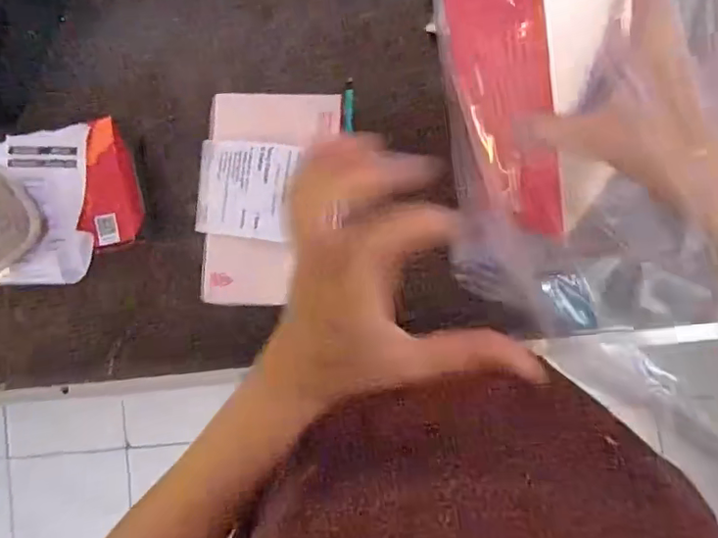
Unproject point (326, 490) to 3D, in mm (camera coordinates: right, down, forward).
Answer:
(-17, 108, 290)

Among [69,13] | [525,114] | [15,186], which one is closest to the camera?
[525,114]

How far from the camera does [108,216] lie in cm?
46.4

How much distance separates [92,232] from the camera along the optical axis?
1.499 feet

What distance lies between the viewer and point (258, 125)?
46.3 cm

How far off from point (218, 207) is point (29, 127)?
8.78 inches

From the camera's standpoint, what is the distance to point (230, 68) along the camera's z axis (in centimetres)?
54.9

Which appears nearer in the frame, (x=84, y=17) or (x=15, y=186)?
(x=15, y=186)

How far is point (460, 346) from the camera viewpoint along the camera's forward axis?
274 millimetres

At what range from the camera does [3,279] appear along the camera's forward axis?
1.459 ft

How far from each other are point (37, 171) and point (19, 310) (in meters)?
0.167

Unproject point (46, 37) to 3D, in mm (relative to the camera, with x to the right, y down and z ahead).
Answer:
(-302, -223, 495)

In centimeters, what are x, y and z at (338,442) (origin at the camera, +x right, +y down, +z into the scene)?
(-1.2, 8.6, 29.3)

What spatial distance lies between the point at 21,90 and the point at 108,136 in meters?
0.119

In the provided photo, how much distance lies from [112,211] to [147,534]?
0.901 ft

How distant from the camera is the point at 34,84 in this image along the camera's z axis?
1.638ft

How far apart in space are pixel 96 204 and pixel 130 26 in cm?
20.3

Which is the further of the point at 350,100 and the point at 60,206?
the point at 350,100

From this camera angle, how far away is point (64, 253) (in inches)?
17.40

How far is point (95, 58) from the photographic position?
52.6 cm

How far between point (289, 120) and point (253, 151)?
43 millimetres

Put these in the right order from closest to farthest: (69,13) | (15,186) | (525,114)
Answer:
(525,114)
(15,186)
(69,13)

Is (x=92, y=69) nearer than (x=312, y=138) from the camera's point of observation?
No
